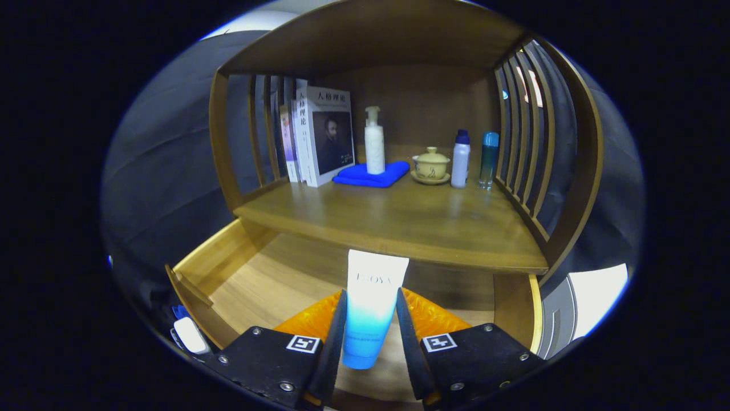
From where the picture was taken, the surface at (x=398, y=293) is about 0.131 metres away.
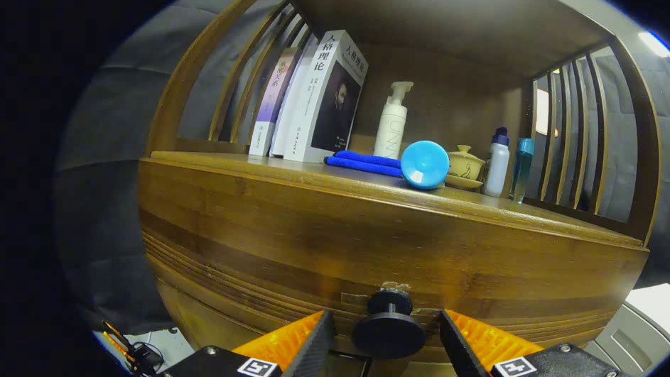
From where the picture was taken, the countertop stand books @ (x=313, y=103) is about 0.319 metres away.
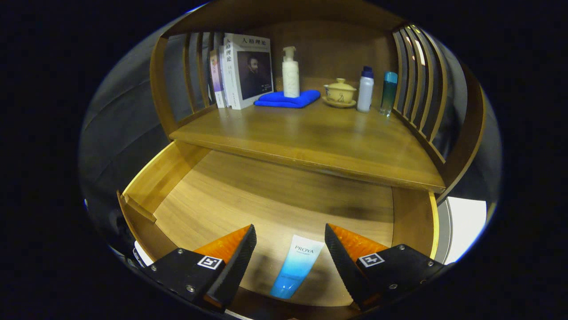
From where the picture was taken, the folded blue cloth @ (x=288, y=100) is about 0.317 metres away.
